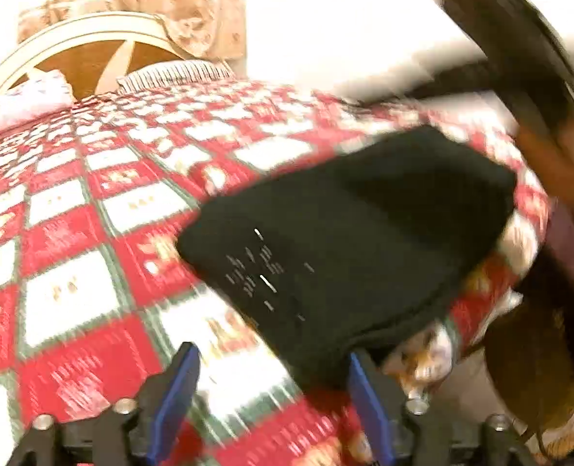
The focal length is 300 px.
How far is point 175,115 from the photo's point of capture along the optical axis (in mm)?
628

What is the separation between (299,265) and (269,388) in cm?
7.1

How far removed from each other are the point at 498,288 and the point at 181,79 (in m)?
1.61

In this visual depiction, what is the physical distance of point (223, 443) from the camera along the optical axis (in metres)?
0.11

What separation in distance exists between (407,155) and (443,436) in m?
0.24

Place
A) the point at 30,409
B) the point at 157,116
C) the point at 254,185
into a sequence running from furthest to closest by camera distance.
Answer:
the point at 157,116 → the point at 254,185 → the point at 30,409

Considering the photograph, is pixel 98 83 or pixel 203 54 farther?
pixel 203 54

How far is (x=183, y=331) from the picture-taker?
159 mm

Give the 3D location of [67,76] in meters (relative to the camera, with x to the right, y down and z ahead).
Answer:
(-1.203, -0.952, 1.174)

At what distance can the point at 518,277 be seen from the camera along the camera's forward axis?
214mm

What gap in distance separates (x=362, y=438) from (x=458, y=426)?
0.235 ft

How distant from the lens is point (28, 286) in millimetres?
174

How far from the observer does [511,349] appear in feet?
1.47

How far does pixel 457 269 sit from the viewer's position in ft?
0.58

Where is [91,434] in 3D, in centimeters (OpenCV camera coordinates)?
(-5.2, 5.2, 5.3)

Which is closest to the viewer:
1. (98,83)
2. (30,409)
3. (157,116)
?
(30,409)

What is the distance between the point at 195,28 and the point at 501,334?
2108 mm

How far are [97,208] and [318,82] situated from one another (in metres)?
2.07

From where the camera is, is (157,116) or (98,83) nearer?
(157,116)

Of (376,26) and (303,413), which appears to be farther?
(376,26)

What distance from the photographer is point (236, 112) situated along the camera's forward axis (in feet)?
2.02

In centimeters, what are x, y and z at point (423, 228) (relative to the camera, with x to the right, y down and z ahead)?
(9.6, -0.5, 19.5)

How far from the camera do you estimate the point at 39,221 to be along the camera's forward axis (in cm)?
25.6
